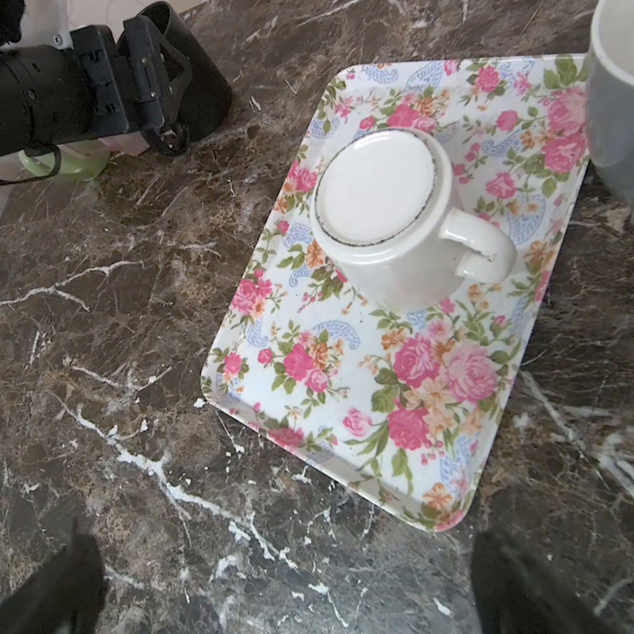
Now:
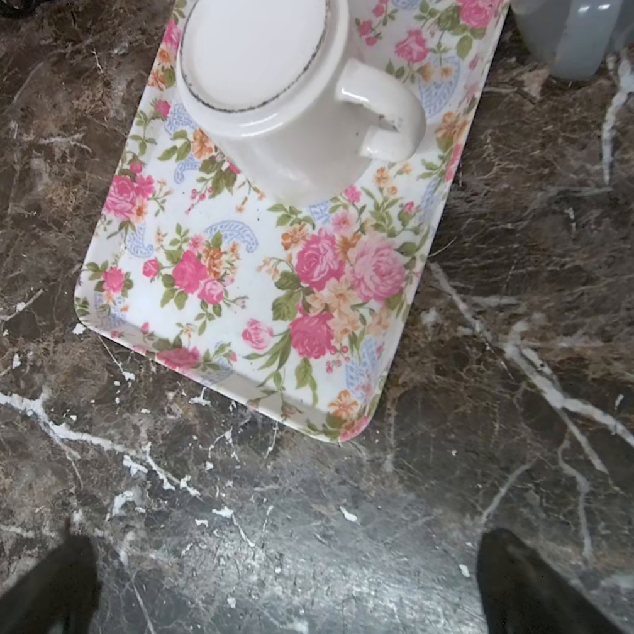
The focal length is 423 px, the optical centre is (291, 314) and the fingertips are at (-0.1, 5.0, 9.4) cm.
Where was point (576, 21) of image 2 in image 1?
out of view
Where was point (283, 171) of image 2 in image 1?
[387, 286]
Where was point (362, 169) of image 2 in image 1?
[456, 285]
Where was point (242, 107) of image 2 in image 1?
[364, 243]
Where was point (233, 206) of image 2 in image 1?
[339, 309]
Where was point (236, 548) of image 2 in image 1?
[330, 626]
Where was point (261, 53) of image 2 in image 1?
[381, 204]
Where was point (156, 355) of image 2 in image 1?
[267, 432]
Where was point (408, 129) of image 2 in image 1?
[501, 261]
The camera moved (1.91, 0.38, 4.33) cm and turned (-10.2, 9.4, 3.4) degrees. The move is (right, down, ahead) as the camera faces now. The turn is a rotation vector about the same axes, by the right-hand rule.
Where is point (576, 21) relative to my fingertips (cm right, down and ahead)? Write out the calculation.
In image 1: out of view, so can't triangulate
Estimated depth: about 13.5 cm
Right of the camera: about 9.1 cm
Down from the camera: about -8.8 cm
From the fingertips = (right, down, depth) - fingertips = (9.1, -8.8, 13.5) - (-0.1, 5.0, 9.4) = (9.2, -13.8, 4.1) cm
Between the fingers? no
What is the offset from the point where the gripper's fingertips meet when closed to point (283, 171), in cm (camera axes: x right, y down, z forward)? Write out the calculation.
In image 1: (387, 286)
Lens distortion: small, but non-square pixels can throw off triangulation
Estimated depth: about 20.5 cm
Right of the camera: about -0.4 cm
Down from the camera: about -6.5 cm
From the fingertips = (right, down, depth) - fingertips = (-0.4, -6.5, 20.5) - (-0.1, 5.0, 9.4) = (-0.3, -11.5, 11.1) cm
Between the fingers? no
